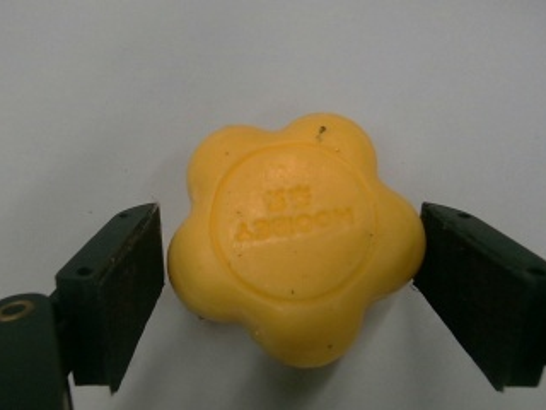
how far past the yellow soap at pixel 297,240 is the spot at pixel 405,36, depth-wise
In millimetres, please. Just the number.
58
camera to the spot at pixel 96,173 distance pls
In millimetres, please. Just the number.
127
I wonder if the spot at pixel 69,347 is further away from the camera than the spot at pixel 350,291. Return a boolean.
False
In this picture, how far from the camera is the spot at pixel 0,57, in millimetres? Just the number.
140
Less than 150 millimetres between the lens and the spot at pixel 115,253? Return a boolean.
True
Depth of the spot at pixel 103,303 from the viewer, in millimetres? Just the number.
62
